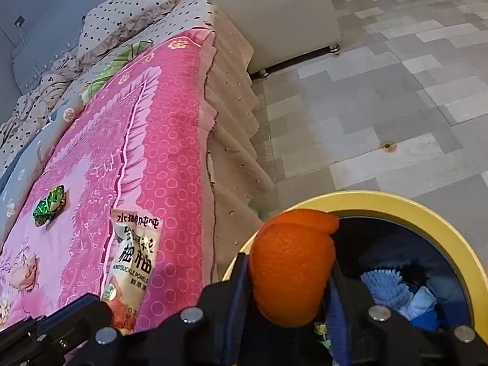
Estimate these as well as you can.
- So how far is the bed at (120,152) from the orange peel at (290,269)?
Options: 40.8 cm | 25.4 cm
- 40.8 cm
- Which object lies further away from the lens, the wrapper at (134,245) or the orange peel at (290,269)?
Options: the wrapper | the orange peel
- the wrapper
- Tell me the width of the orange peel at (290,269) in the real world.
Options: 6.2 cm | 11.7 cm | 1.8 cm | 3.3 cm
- 3.3 cm
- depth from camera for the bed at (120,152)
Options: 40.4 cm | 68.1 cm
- 40.4 cm
